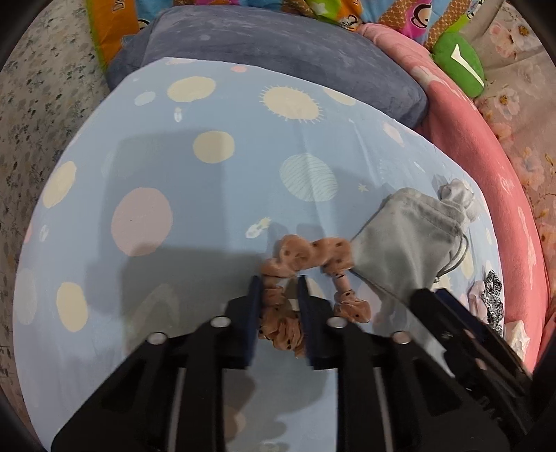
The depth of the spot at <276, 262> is 11.8 cm.
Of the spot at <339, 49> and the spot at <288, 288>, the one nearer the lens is the spot at <288, 288>.
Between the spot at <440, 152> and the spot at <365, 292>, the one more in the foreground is the spot at <365, 292>.
